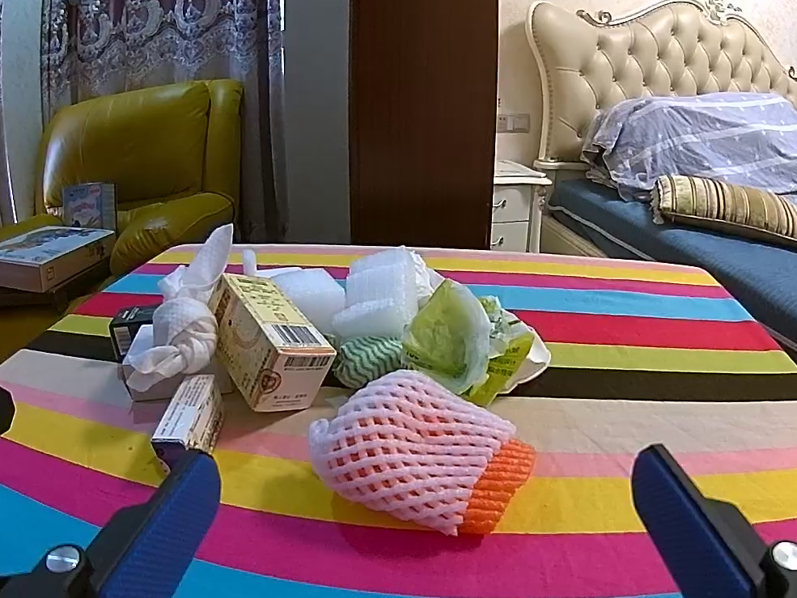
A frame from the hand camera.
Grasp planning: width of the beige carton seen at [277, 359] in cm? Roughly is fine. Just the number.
7

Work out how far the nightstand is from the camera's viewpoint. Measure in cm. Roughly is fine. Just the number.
181

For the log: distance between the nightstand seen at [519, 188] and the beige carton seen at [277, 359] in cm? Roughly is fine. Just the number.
165

